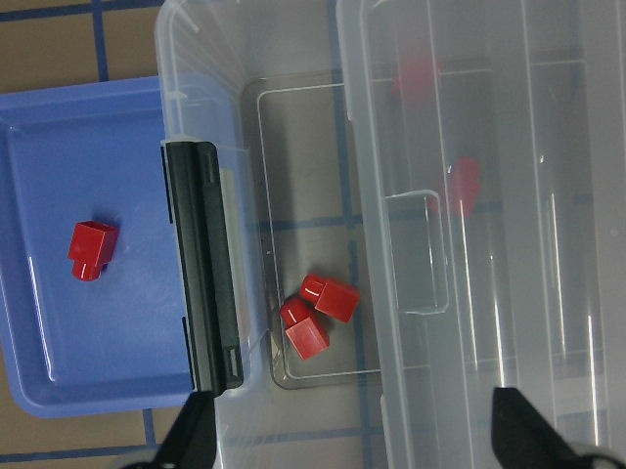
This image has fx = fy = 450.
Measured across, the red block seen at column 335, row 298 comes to 3 centimetres.
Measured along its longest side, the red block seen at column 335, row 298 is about 6 centimetres.
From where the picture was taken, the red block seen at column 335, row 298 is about 44 centimetres away.
